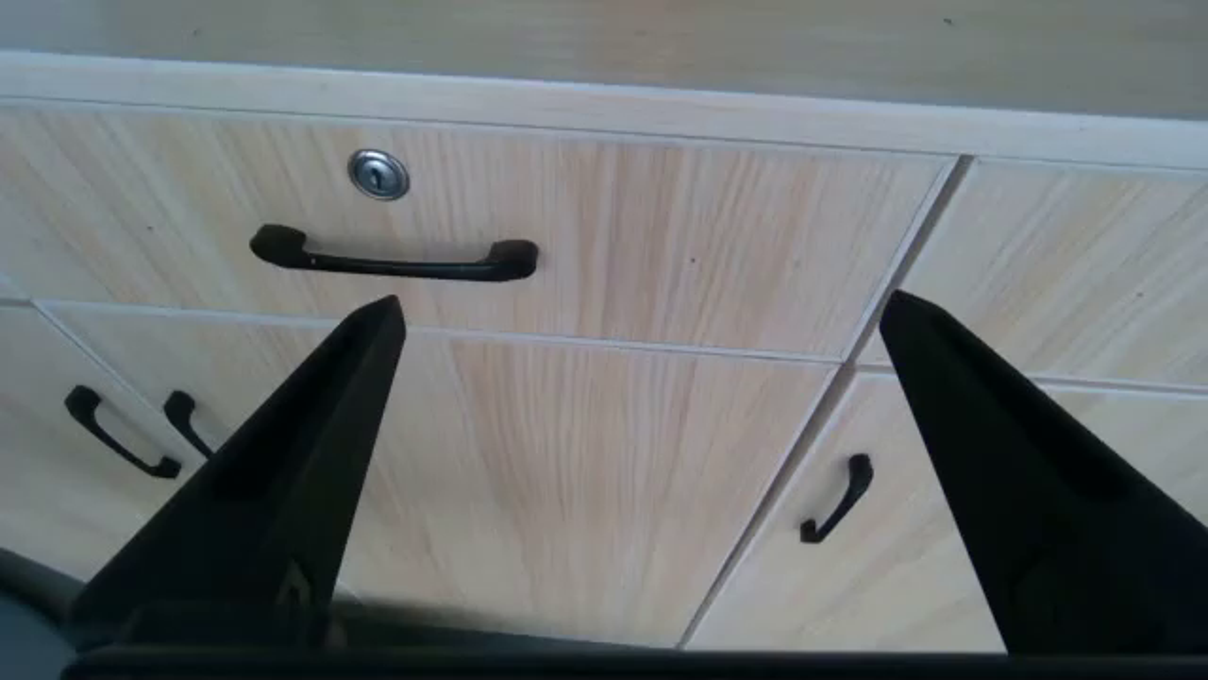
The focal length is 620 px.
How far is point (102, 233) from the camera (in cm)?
31.8
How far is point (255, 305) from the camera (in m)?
0.37
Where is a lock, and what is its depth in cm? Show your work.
Pixel: (378, 174)
Edge pixels: (350, 174), (408, 174)
Size in the image = 408 − 350 = 58 px
True size ≈ 2.6 cm
Distance = focal length × true size / size in the image = 620 × 2.6 / 58 = 27.8 cm
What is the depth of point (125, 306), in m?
0.37
